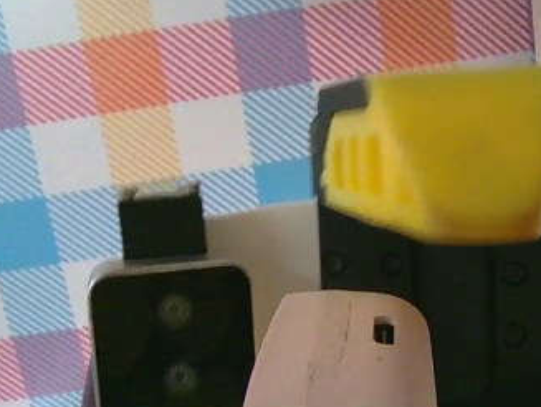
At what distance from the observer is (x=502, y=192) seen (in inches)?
3.34

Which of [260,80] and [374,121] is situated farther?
[260,80]

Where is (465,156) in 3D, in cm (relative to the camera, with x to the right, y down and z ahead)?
(2.7, -0.7, 8.9)

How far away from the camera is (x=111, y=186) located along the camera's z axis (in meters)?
0.825

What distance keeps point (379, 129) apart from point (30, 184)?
0.792 metres

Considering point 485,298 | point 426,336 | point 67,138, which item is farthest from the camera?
point 67,138

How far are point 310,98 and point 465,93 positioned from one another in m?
0.704

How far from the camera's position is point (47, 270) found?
2.791ft

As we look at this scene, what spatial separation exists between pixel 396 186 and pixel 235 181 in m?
0.715

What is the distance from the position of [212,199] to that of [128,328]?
2.151ft

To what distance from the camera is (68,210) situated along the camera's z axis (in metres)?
0.835

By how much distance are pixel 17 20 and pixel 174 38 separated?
0.609 ft

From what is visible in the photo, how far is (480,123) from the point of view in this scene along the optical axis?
9.0 centimetres

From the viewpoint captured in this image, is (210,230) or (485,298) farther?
(210,230)

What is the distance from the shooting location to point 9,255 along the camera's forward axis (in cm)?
85.1

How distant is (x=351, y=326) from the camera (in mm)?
93

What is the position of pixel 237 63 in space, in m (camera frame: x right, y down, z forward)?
(-0.038, -0.165, 0.787)

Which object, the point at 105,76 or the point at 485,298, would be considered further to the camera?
the point at 105,76

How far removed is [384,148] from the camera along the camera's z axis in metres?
0.103

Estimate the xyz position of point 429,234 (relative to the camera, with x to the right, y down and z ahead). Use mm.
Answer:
(22, 4, 90)

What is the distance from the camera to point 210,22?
78.2 centimetres

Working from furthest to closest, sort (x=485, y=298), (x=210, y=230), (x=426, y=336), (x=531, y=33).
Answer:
(x=531, y=33)
(x=210, y=230)
(x=485, y=298)
(x=426, y=336)

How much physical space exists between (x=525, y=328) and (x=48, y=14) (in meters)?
0.758
